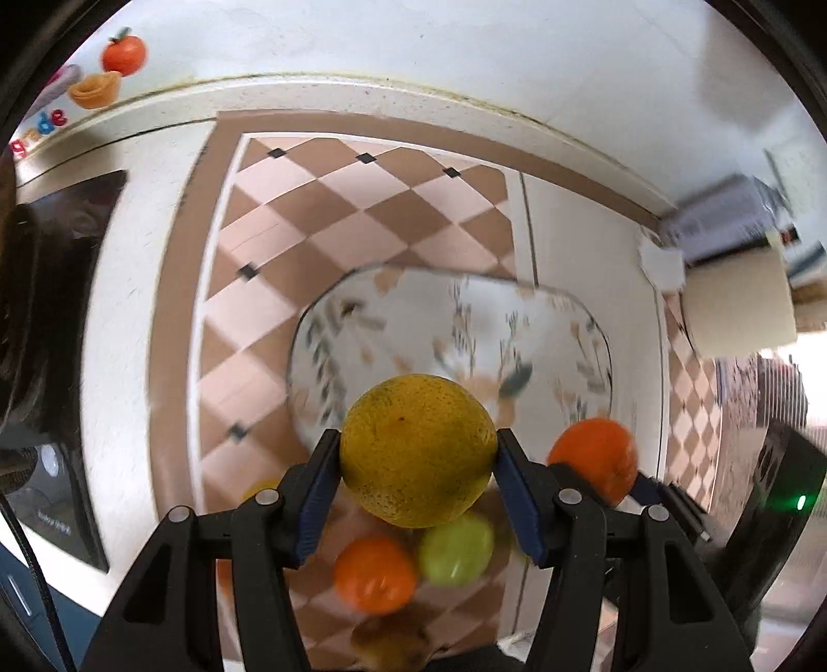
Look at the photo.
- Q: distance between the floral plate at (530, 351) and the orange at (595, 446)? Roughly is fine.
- approx 124 mm
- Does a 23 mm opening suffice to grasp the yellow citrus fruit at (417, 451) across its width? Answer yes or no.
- No.
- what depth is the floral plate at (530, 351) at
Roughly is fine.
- Depth: 262 mm.
